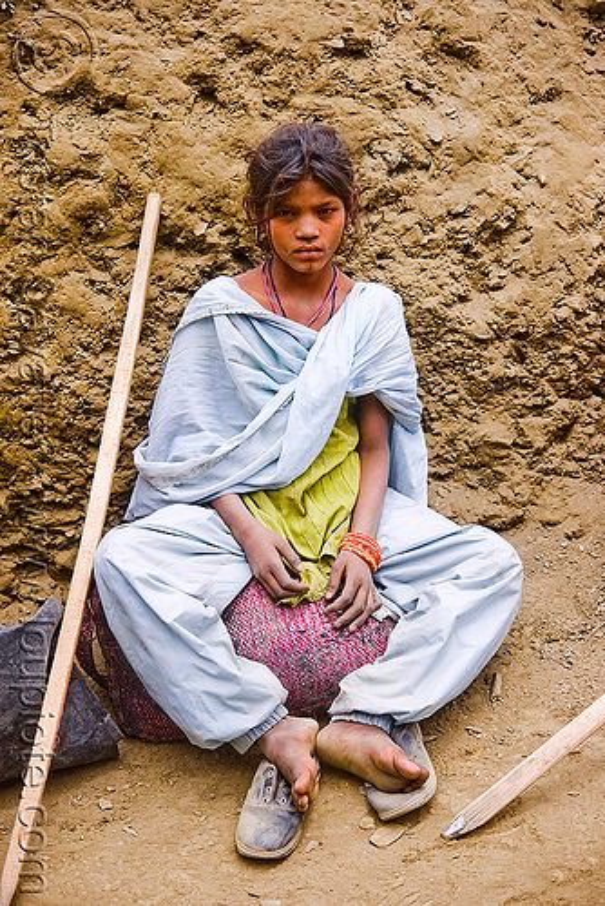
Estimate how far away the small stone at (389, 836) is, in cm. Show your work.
Endpoints: (371, 845), (401, 826)
Actual size ≈ 8.3 cm
Size in the image = √((401 - 371)² + (845 - 826)²) = 36 px
Focal length ≈ 970 px
Depth = focal length × actual size / size in the image = 970 × 8.3 / 36 = 223.6 cm
